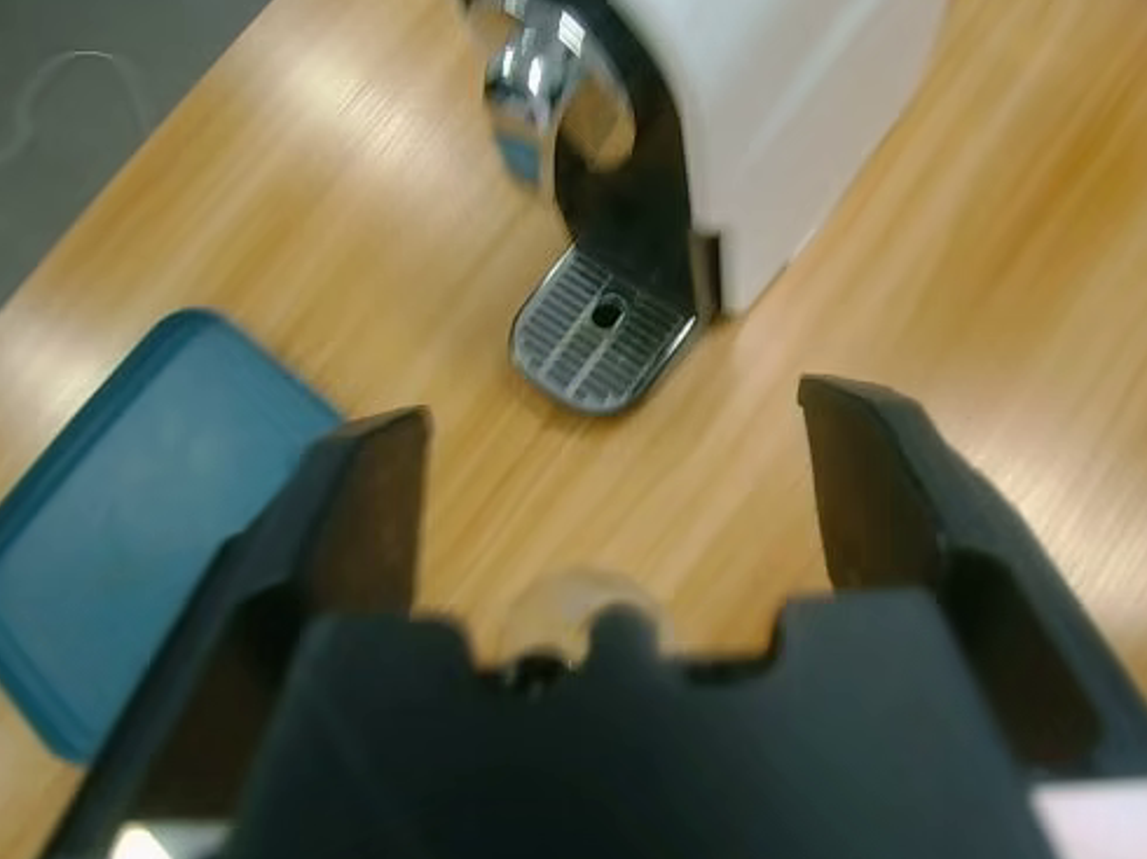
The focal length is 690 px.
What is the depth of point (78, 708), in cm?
38.5
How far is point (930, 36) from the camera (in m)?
0.333
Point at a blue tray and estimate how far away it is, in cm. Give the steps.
Location: (71, 581)
Opposite edges: (2, 687), (253, 346)
Apparent size = sqrt((253 - 2)^2 + (687 - 346)^2) = 423 px
Physical size ≈ 24.0 cm
Depth = focal length * physical size / apparent size = 690 * 24.0 / 423 = 39.1 cm
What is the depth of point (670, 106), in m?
0.211
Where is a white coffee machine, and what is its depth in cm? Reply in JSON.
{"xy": [705, 29], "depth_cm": 19.0}
